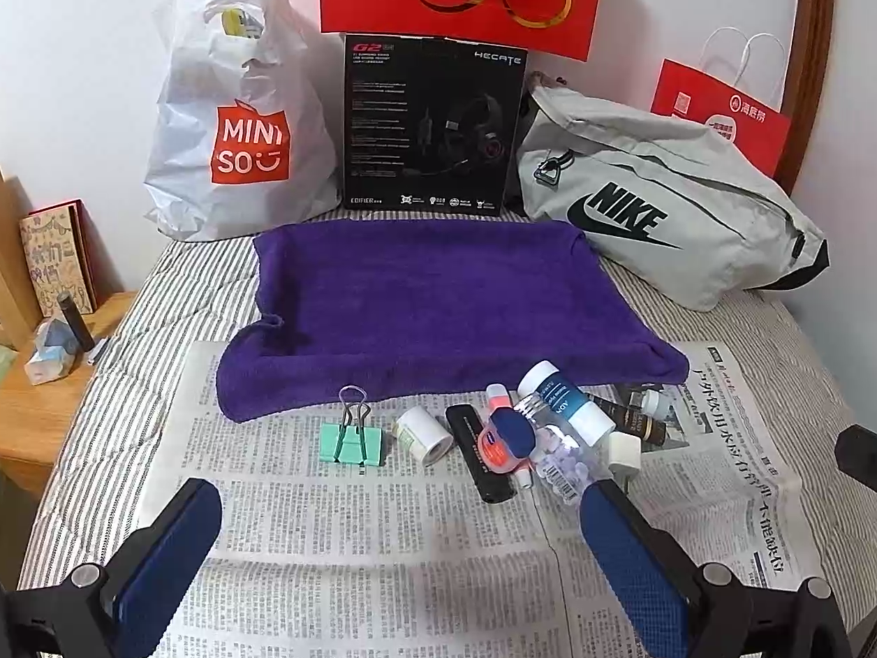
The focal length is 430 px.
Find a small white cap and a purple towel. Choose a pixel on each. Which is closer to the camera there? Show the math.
Small white cap: pixel (546, 368), depth ≈ 31.2 cm
Purple towel: pixel (399, 305), depth ≈ 40.3 cm
Depths: 31.2 < 40.3
Answer: small white cap
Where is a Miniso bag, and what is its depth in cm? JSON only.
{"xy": [243, 154], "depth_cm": 39.2}
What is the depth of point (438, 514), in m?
0.263
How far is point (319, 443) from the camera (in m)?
0.288
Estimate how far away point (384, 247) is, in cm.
45.7
